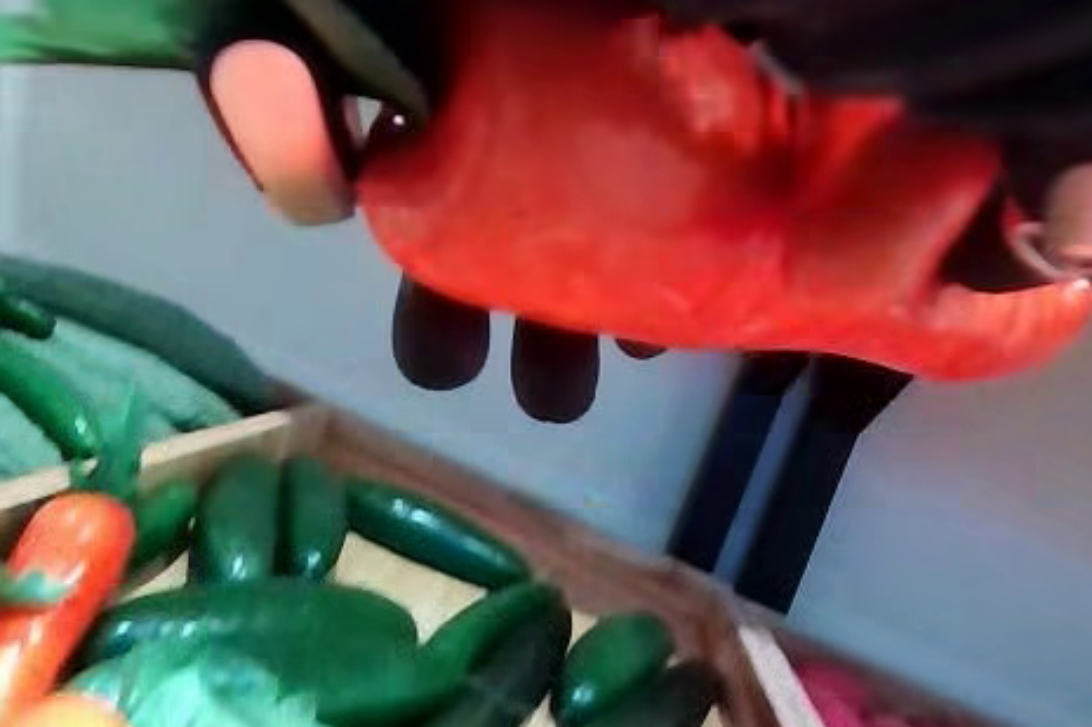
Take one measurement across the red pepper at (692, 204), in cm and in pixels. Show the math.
Actual size ≈ 9.9 cm
Endpoints: (439, 111), (1069, 343)
Apparent size = sqrt((1069 - 439)^2 + (343 - 111)^2) = 671 px
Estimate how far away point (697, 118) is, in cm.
9.0
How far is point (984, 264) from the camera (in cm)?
9.3
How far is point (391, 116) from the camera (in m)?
0.100
